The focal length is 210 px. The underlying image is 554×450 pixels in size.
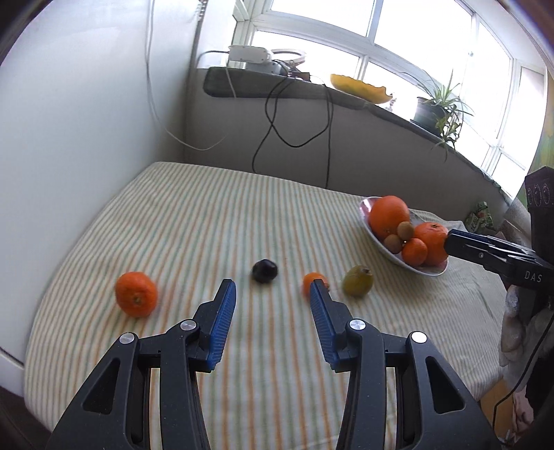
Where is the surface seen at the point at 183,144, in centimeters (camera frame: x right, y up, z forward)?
(-24.8, 23.6, 51.8)

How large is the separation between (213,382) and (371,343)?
0.399 feet

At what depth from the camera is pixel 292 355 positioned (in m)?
0.152

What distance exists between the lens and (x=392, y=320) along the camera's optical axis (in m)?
0.192

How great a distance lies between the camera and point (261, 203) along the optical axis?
31.4cm

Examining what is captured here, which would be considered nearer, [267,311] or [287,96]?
[267,311]

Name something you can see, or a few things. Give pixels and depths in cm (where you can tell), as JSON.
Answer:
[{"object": "striped tablecloth", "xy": [208, 215], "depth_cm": 27.1}, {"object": "mandarin", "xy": [136, 293], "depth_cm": 13.6}, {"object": "floral plate", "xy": [426, 269], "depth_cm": 23.8}, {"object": "green pear-like fruit", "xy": [357, 285], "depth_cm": 20.4}, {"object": "small orange fruit", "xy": [313, 276]}, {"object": "dark plum", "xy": [265, 271], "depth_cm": 20.2}]

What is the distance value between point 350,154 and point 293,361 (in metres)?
0.560

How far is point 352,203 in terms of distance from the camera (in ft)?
1.236

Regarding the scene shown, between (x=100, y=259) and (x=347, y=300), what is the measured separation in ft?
0.897

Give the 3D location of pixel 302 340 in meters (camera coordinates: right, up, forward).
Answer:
(0.025, -0.096, 0.165)

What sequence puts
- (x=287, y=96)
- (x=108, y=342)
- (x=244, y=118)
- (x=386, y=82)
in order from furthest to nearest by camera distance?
(x=386, y=82), (x=244, y=118), (x=287, y=96), (x=108, y=342)

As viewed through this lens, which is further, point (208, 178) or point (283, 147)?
point (283, 147)

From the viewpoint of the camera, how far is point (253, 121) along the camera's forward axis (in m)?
0.498

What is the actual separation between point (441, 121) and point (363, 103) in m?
0.263

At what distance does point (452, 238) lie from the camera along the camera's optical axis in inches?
5.37

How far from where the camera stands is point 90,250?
0.584ft

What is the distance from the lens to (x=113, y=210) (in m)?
0.236
